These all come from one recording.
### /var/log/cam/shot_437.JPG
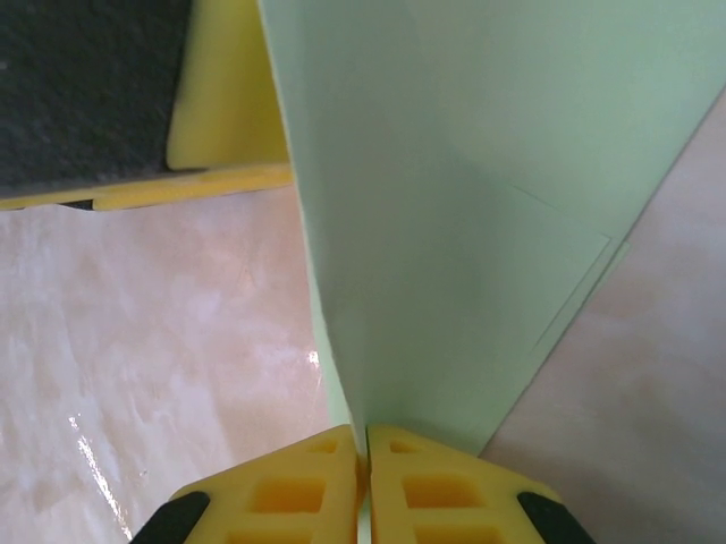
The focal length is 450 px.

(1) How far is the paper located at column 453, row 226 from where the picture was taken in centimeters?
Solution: 9.0
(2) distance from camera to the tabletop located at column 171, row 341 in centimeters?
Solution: 13.4
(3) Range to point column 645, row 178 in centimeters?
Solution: 7.4
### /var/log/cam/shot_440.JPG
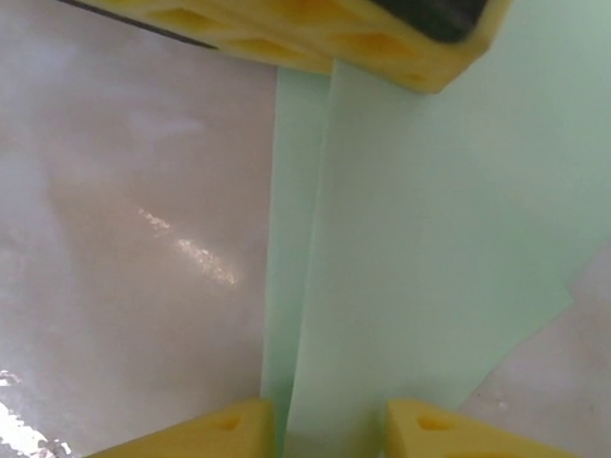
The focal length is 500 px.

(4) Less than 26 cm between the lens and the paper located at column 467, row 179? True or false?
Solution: True
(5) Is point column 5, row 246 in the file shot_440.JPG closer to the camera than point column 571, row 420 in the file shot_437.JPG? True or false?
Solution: False
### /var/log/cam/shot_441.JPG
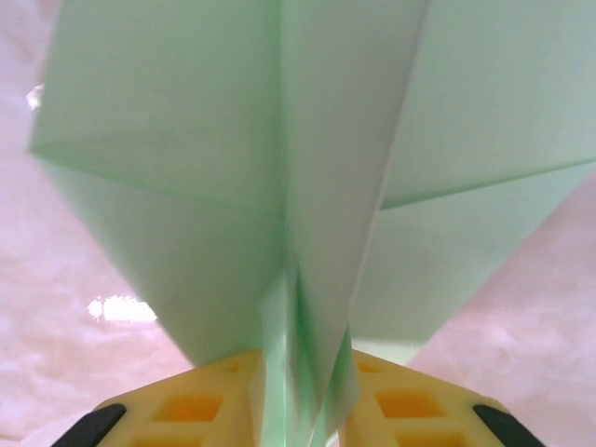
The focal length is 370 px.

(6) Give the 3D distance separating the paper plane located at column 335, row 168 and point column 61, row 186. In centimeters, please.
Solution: 6.6
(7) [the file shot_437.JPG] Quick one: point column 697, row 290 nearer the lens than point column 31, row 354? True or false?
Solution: True
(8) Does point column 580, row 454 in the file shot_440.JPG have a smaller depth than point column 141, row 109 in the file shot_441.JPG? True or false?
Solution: False
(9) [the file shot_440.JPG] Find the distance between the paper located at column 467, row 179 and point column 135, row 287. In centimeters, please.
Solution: 7.5
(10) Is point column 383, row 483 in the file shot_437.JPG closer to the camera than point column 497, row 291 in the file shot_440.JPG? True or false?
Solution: True
